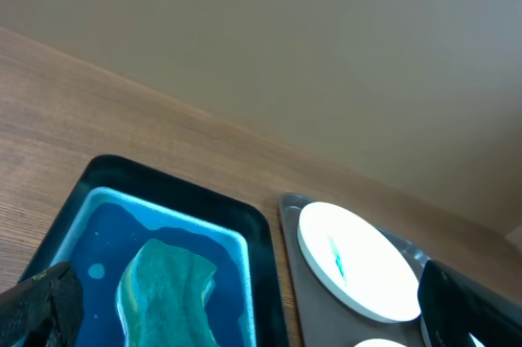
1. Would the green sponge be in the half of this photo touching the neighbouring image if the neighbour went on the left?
yes
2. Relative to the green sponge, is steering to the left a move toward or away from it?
toward
